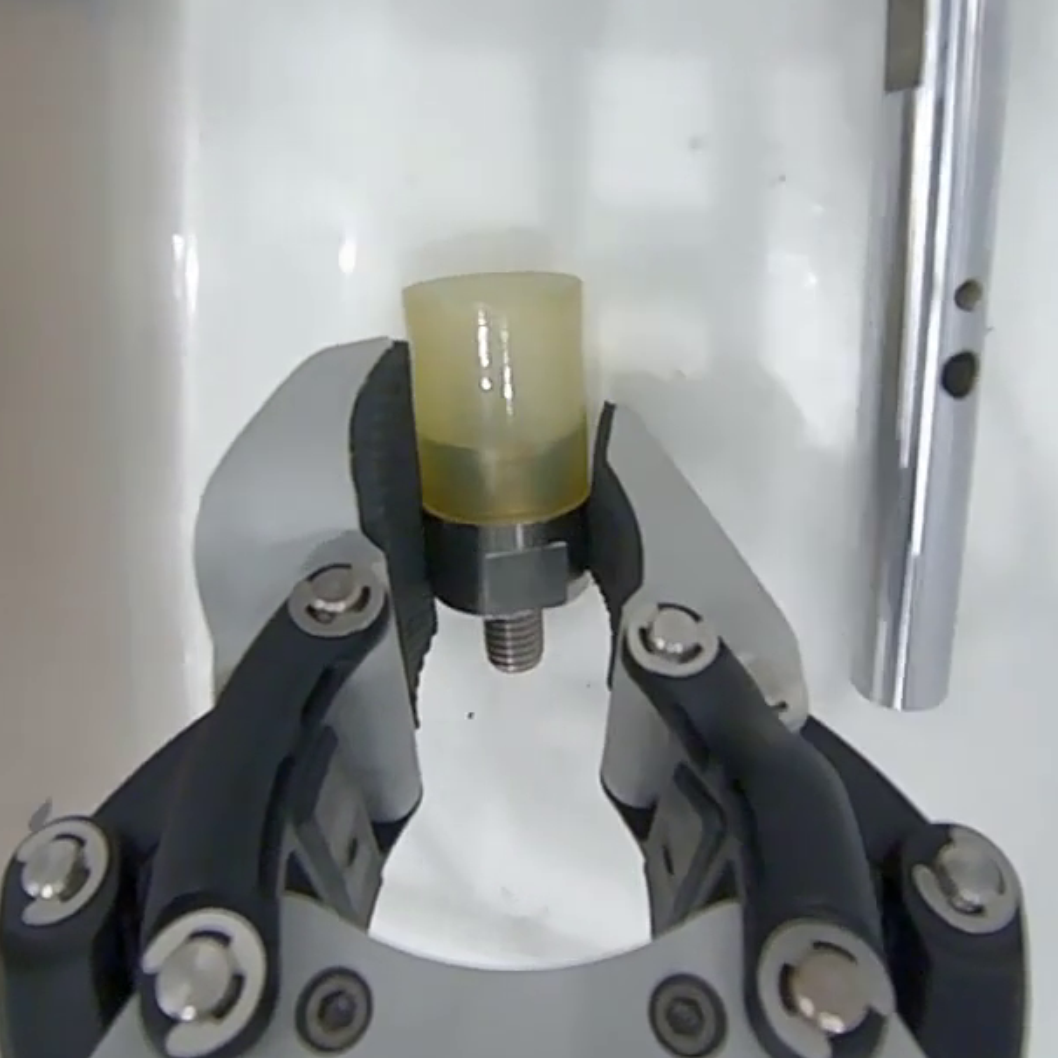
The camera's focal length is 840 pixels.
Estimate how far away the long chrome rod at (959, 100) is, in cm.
10.8
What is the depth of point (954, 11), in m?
0.10
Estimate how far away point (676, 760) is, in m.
0.08
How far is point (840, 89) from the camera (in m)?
0.11
